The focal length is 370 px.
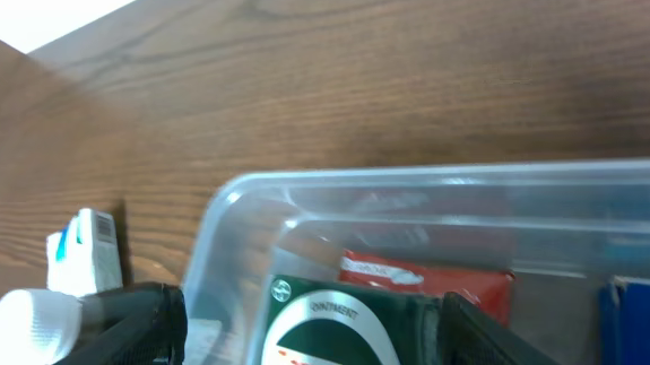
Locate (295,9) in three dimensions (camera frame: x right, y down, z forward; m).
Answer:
(-0.025, -0.143, 0.304)

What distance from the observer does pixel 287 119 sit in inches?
10.33

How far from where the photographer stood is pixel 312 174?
0.359ft

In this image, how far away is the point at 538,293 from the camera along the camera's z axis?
0.154 m

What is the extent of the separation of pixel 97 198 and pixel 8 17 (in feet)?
1.384

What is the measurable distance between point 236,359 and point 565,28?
0.221 m

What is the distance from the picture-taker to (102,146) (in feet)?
1.223

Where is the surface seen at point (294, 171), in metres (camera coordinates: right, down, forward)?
(-0.020, -0.007, 0.243)

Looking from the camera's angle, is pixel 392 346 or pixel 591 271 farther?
pixel 591 271

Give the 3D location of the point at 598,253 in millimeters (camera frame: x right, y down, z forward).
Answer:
(101, 26, 137)

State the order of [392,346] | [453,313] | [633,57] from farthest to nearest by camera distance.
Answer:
[633,57] > [392,346] > [453,313]

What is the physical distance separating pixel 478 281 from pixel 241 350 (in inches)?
3.49

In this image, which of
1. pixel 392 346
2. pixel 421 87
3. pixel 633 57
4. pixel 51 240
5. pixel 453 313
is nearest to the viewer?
pixel 453 313

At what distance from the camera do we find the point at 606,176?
0.080m

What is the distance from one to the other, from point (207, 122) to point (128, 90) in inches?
5.92

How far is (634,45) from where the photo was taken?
176 millimetres

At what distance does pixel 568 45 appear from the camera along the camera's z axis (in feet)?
0.624

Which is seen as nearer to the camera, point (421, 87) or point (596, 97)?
point (596, 97)

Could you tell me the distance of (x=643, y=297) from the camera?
120 mm

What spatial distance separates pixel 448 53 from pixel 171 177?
0.747 ft

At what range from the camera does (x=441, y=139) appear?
203mm

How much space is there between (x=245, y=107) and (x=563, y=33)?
0.688 ft

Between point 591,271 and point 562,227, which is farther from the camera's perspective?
point 591,271
